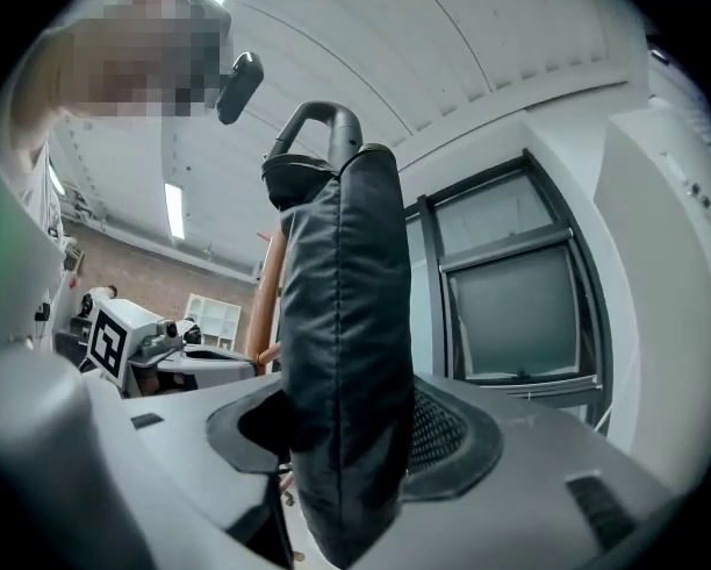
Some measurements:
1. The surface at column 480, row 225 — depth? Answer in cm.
The estimated depth of the surface at column 480, row 225 from the camera is 116.4 cm.
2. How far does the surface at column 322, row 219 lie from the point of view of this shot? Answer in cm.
The camera is separated from the surface at column 322, row 219 by 8.3 cm.
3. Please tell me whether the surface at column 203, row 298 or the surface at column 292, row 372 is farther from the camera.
For the surface at column 203, row 298 versus the surface at column 292, row 372, the deeper object is the surface at column 203, row 298.
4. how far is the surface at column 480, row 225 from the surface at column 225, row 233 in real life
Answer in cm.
The 3D distance between the surface at column 225, row 233 and the surface at column 480, row 225 comes to 349.7 cm.
